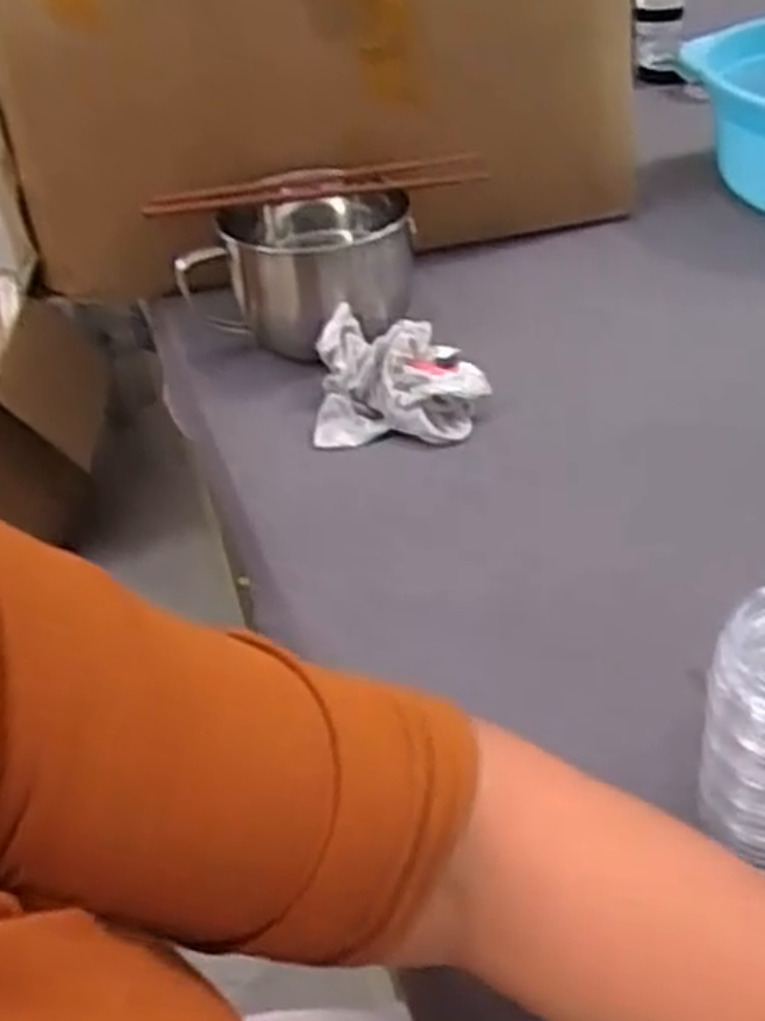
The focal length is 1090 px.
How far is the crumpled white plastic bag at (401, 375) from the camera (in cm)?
74.3
